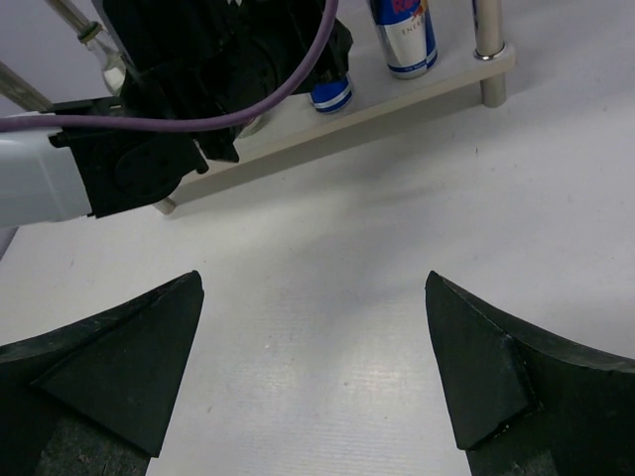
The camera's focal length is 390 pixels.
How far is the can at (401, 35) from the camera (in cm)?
37.5
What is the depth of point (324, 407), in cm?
34.2
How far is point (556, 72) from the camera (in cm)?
41.8
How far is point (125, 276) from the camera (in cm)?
54.3
